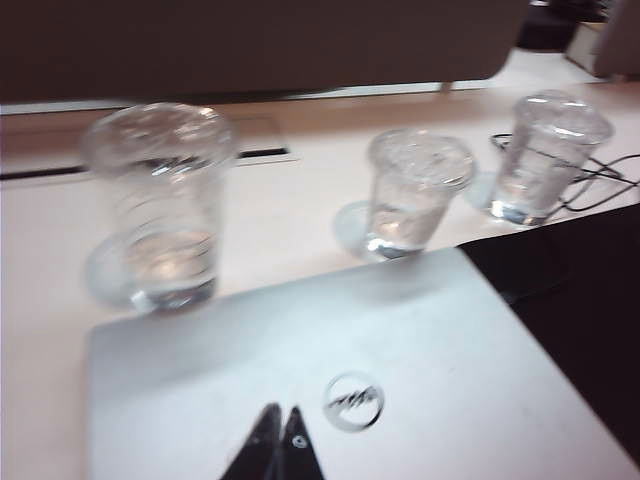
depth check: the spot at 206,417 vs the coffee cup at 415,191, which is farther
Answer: The coffee cup at 415,191.
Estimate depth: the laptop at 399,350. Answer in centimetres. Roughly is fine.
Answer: 35 cm.
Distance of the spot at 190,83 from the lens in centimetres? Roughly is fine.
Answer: 60 cm.
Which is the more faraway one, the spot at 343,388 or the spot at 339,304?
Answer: The spot at 339,304.
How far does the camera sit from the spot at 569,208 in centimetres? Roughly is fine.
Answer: 55 cm.
